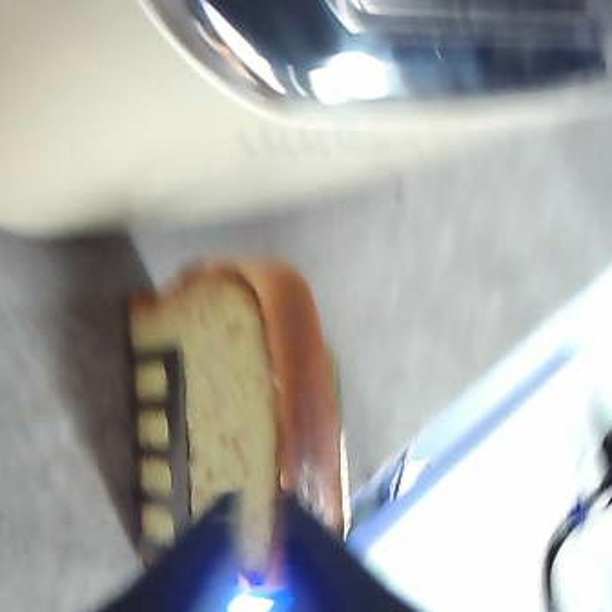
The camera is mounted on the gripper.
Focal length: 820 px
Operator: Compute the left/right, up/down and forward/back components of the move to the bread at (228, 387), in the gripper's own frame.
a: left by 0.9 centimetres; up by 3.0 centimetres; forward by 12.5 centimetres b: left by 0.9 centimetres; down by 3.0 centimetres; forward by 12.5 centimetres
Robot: b
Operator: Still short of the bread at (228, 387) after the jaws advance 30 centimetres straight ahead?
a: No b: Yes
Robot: a
